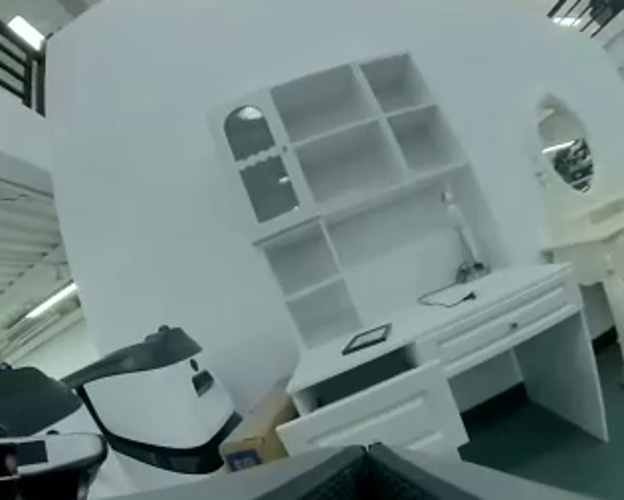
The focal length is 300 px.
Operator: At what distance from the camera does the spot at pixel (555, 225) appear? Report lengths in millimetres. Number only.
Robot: 1319
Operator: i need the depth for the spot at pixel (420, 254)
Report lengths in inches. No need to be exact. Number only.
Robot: 55
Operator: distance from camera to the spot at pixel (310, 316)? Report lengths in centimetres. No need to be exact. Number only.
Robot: 139
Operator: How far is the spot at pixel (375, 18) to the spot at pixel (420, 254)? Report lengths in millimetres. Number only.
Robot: 1433
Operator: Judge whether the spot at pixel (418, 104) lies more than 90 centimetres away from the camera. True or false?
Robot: true
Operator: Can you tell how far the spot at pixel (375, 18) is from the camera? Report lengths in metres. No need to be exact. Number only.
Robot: 1.58
